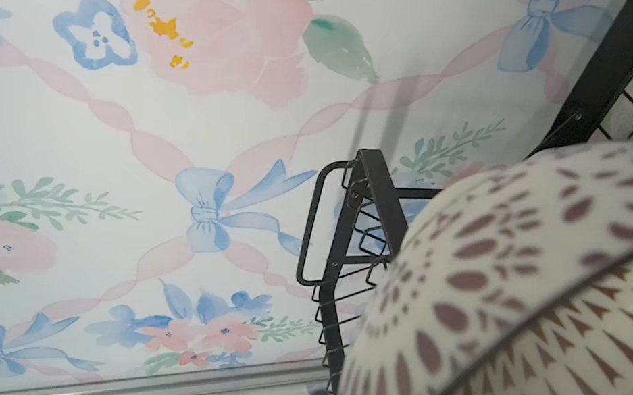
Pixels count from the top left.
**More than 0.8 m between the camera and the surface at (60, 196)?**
no

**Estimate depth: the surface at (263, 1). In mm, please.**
Roughly 367 mm from the viewpoint.

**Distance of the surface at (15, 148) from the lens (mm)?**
It's roughly 445 mm from the lens.

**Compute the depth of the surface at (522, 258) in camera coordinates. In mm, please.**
I'd say 60 mm.

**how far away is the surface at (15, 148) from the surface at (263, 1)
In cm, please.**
My estimate is 27.2 cm.

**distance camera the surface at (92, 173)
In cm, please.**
I'd estimate 48.1 cm.

